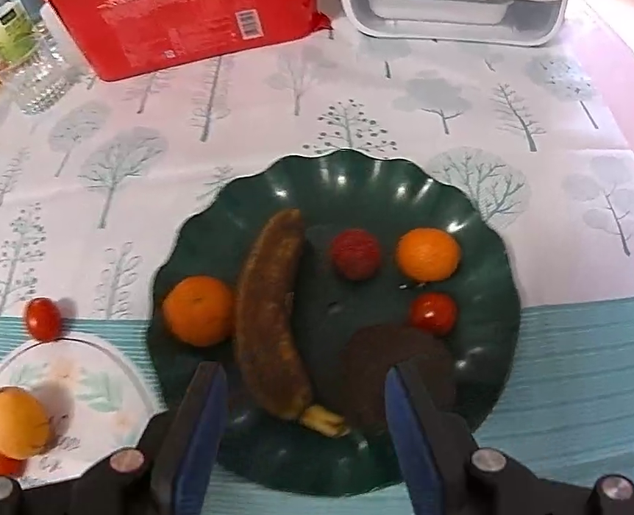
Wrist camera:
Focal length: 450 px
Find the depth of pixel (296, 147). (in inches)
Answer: 15.1
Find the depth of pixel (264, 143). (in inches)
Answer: 15.4
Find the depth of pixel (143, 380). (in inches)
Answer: 11.4
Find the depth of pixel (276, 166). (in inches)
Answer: 13.3
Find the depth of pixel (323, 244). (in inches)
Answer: 12.5
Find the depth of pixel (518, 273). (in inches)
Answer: 11.6
